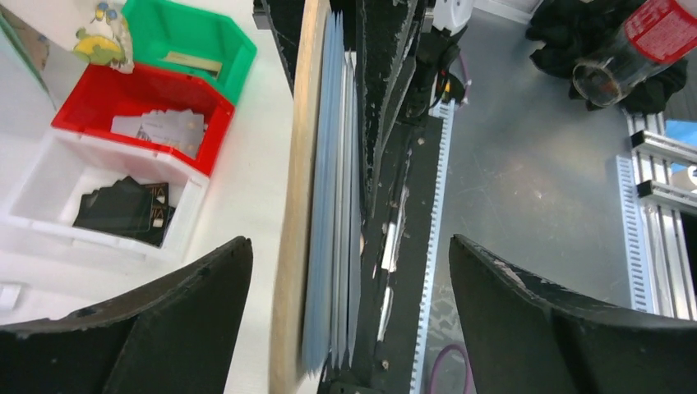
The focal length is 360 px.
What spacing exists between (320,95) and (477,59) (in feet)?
2.309

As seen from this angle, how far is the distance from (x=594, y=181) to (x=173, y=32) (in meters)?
0.764

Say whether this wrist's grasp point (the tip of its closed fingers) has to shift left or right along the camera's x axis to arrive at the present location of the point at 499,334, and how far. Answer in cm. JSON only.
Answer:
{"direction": "right", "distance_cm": 4.2}

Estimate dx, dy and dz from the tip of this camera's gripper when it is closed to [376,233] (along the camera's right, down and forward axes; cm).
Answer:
(3.3, 3.4, 37.9)

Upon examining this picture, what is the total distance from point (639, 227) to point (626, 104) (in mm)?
267

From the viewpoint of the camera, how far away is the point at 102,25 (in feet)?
1.180

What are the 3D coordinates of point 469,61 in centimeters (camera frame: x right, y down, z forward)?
(22.7, -26.9, 70.0)

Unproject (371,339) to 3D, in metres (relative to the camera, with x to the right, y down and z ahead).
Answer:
(0.022, 0.187, 0.469)

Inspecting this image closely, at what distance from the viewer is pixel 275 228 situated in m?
0.501

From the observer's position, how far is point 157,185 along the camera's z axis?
0.479 m

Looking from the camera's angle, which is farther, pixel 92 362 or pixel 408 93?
pixel 408 93

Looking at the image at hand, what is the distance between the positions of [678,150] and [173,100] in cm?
91.5

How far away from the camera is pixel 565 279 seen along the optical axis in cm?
56.3

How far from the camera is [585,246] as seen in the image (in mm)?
593

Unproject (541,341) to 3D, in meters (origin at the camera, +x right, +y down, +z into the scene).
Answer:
(0.040, 0.031, 0.076)

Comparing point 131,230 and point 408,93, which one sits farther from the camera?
point 408,93

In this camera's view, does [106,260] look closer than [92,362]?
No

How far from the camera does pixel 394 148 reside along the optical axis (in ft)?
1.927

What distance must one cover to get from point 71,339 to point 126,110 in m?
0.562

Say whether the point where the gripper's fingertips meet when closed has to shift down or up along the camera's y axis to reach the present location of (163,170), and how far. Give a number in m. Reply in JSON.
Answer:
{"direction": "up", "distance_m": 0.054}

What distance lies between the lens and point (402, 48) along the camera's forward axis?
0.380 feet

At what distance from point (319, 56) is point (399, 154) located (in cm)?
49.2

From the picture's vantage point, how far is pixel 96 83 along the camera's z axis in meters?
0.458

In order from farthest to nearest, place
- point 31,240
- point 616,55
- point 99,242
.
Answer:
point 616,55
point 31,240
point 99,242

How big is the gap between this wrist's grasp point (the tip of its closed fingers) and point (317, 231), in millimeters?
64

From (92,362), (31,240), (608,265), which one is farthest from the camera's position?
(608,265)

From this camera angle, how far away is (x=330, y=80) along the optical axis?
10.4 centimetres
